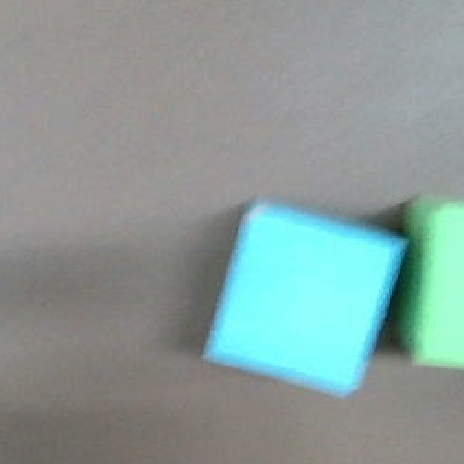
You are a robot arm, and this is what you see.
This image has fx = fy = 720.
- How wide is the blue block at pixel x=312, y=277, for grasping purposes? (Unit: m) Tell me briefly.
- About 0.061 meters.
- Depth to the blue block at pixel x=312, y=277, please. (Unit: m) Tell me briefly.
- The blue block at pixel x=312, y=277 sits about 0.269 meters away.
